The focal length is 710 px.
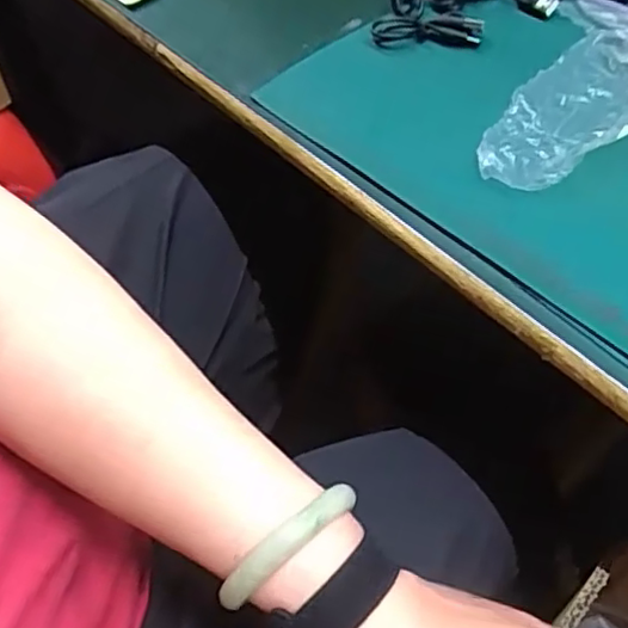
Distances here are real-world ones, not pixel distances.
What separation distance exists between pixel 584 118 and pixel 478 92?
0.067 meters

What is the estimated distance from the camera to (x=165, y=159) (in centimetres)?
57.7

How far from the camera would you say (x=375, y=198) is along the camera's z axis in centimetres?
38.6

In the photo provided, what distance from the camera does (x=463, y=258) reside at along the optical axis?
35.6 cm

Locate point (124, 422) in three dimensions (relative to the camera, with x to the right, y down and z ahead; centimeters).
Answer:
(-7.3, 4.3, 28.8)

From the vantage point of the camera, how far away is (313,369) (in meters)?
0.771

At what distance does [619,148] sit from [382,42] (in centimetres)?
18.2

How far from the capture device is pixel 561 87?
0.407m

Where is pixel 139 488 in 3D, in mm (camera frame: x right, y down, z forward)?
(-68, 70, 289)

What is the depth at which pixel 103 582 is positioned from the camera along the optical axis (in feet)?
1.180

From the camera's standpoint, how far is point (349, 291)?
0.685m

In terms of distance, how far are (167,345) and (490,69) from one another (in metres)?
0.263

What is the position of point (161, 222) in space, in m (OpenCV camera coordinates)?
(-0.118, -0.072, 0.585)

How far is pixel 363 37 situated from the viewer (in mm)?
467

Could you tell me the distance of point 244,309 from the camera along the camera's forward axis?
0.581 m

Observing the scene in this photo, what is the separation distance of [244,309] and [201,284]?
0.041m

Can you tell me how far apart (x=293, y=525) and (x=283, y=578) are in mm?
20
